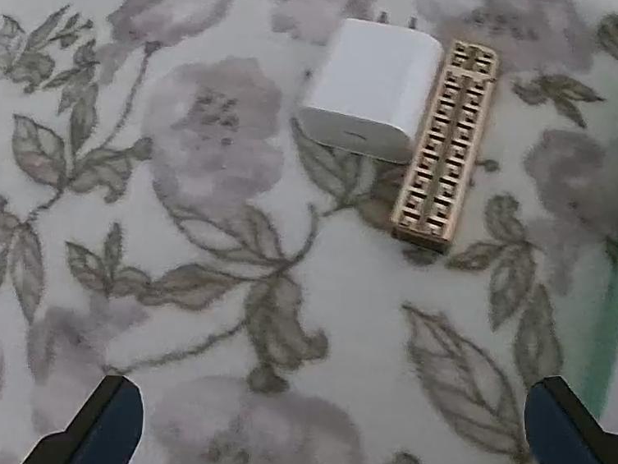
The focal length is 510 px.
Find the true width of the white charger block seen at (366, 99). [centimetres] about 4.0 cm
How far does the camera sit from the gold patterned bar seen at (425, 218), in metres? about 0.159 m
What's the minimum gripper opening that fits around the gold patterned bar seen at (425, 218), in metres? about 0.020 m
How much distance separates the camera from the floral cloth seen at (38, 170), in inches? about 8.2 in
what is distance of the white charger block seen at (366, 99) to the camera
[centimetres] about 16.2 cm
